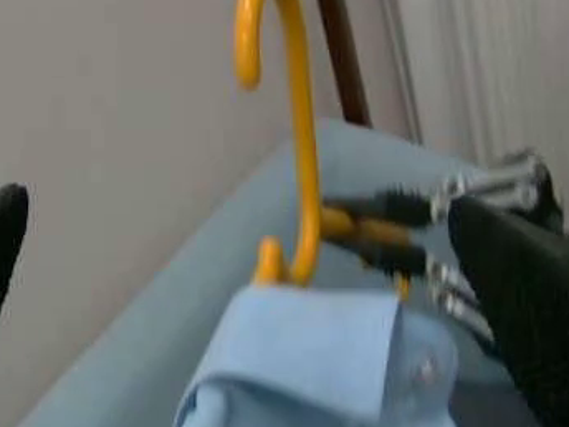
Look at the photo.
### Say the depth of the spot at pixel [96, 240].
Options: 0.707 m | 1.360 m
0.707 m

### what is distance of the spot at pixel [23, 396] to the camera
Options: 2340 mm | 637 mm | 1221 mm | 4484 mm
637 mm

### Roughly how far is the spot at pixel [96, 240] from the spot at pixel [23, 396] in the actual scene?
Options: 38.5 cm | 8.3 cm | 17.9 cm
17.9 cm

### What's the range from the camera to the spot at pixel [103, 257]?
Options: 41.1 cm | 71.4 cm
71.4 cm

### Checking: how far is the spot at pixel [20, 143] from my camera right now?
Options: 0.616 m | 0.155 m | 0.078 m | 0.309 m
0.616 m

